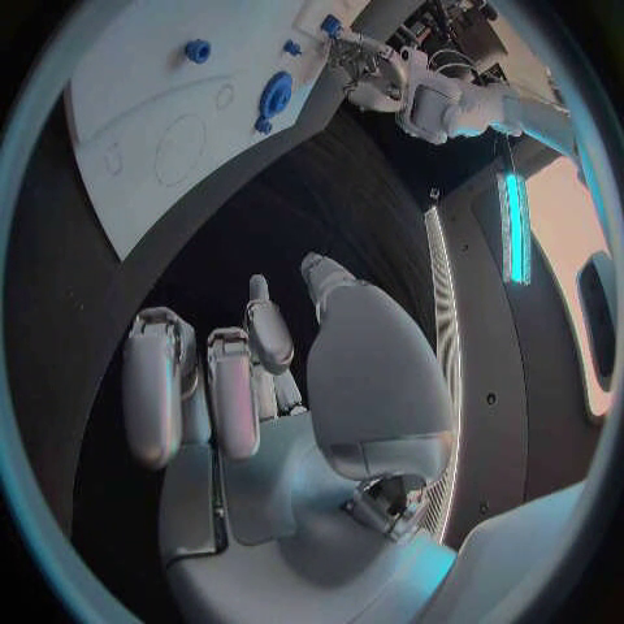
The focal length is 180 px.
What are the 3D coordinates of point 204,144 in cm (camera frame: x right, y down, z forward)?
(-11.2, -14.6, 14.0)

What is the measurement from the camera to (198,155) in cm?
14.2

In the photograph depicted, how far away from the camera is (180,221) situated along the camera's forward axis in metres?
0.20

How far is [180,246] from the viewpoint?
0.23m

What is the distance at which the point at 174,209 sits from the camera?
172 millimetres

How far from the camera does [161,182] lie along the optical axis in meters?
0.12

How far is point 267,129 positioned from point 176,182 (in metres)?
0.15

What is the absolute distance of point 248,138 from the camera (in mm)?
211

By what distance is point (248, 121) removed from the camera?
17.9 centimetres

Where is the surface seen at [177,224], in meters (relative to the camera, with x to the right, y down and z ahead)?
(-0.180, -0.097, 0.194)

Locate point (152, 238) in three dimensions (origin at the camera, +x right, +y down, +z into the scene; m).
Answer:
(-0.185, -0.070, 0.156)

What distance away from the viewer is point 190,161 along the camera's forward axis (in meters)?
0.14

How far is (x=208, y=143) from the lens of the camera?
0.474 feet
